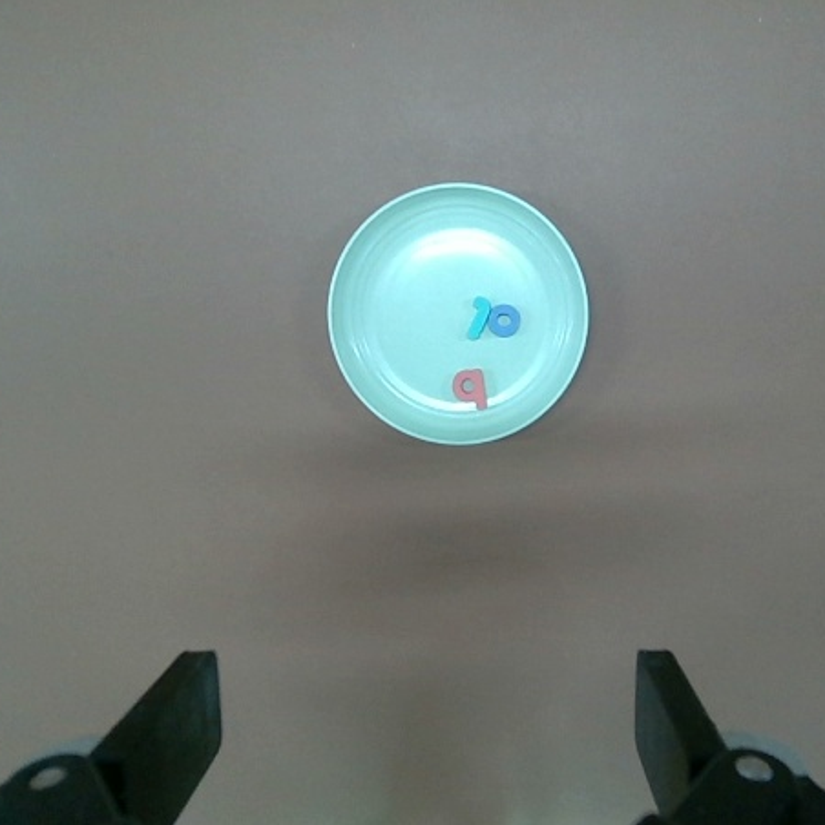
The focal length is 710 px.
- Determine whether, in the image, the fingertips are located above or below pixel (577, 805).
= above
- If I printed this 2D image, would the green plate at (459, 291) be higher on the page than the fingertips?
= yes
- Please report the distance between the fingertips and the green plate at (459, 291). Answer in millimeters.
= 415
